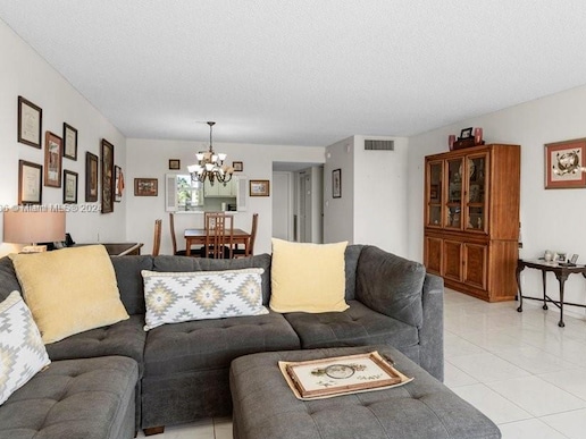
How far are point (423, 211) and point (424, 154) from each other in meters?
0.91

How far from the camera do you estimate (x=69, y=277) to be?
222 cm

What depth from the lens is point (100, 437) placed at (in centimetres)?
132

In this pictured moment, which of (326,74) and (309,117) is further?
(309,117)

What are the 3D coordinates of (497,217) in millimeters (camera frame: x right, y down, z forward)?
(2333, -27, 4572)

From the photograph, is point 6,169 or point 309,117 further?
point 309,117

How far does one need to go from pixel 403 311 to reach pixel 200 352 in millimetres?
1179

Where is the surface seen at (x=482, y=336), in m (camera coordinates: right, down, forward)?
(1.61, 0.99, 3.46)

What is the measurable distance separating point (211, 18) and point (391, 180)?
192 inches

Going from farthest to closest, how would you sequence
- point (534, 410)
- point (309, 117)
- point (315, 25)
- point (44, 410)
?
point (309, 117) → point (315, 25) → point (534, 410) → point (44, 410)

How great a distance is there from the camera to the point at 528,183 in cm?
450

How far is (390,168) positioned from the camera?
688cm

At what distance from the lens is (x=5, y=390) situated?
4.89 feet

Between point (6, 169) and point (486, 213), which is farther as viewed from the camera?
point (486, 213)

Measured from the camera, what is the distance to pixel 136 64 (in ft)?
11.2

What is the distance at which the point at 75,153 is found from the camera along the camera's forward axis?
4077 millimetres

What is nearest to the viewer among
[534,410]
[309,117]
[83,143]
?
[534,410]

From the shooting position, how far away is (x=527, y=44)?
9.29ft

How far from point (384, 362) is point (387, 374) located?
0.42 feet

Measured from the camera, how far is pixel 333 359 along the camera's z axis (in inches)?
73.5

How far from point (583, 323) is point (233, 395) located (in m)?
3.59

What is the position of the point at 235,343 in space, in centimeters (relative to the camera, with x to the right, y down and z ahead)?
(-29, 63, 216)

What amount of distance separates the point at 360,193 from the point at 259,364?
17.0 feet
